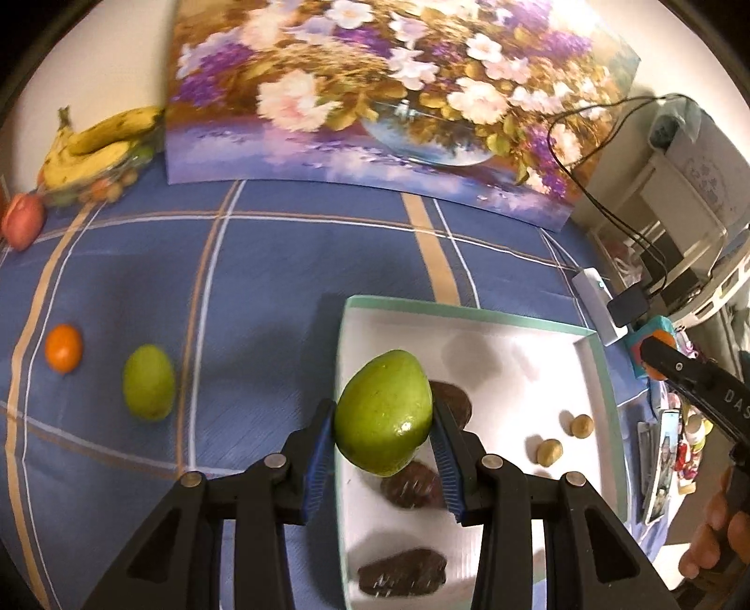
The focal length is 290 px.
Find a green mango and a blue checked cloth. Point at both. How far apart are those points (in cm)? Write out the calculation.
Green mango: at (382, 413), depth ~ 9.8 cm
Blue checked cloth: at (261, 263), depth ~ 22.4 cm
Gap across the image ~ 13.1 cm
Depth gap = 22.4 - 9.8 = 12.6 cm
Straight-line distance = sqrt(gap across the image**2 + depth gap**2) = sqrt(13.1**2 + 12.6**2) = 18.2 cm
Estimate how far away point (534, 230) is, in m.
0.387
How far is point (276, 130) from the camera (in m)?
0.237
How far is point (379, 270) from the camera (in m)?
0.251
